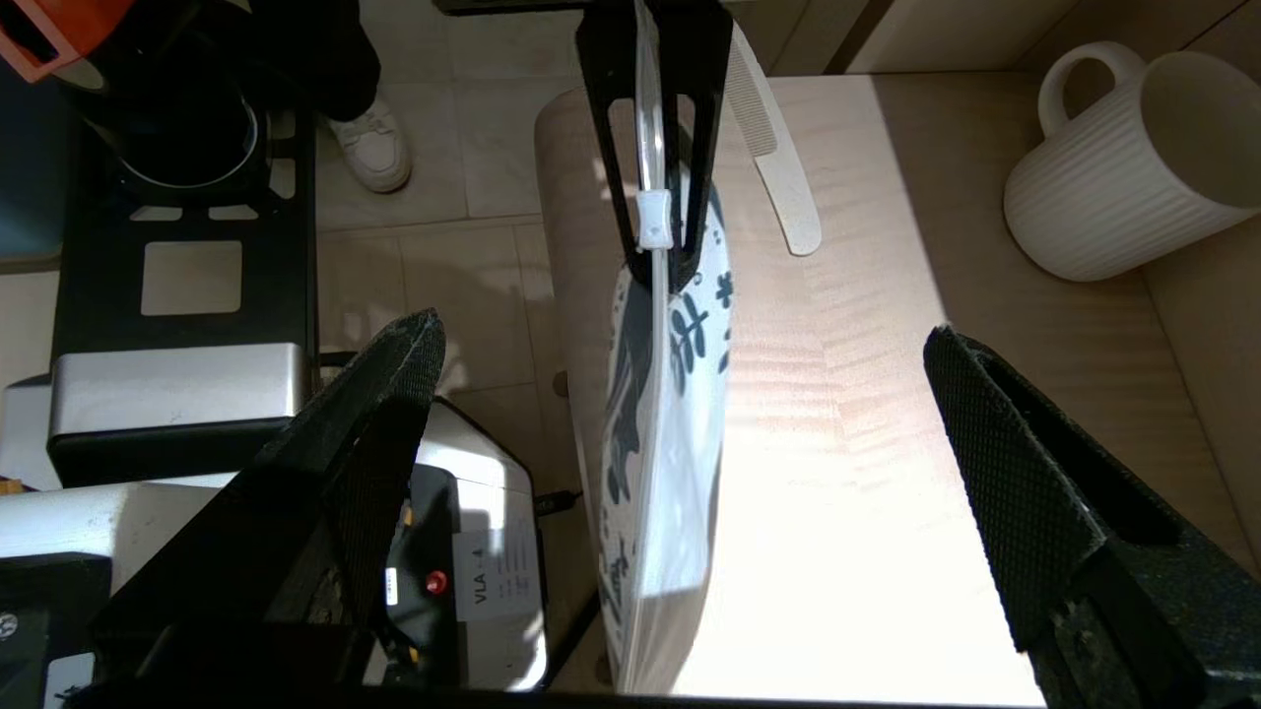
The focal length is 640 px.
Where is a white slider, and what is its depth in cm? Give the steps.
Pixel: (653, 219)
Endpoints: (652, 189), (656, 249)
Span in pixels = sqrt((656 - 652)^2 + (249 - 189)^2) = 60 px
Real span ≈ 1.3 cm
Distance from the camera = focal length * real span / span in pixels = 640 * 1.3 / 60 = 13.9 cm
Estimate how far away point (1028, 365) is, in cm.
36.9
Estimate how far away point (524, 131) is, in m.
1.243
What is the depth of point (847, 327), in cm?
35.5
